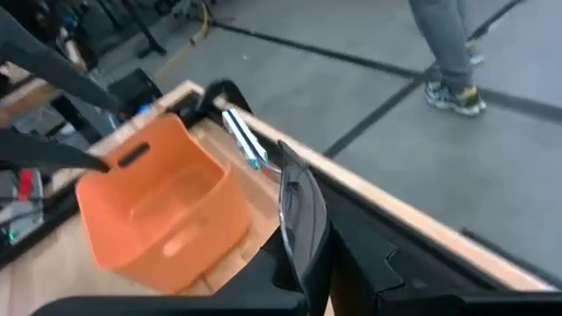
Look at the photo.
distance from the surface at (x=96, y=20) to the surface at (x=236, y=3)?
About 2.1 meters
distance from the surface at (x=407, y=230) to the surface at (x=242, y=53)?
About 3.0 meters
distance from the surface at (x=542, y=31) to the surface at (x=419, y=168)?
About 1.0 meters
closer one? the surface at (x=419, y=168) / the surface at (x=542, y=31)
The surface at (x=419, y=168)
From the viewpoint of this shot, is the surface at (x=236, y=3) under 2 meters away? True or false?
False
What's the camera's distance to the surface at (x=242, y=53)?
About 3.1 meters
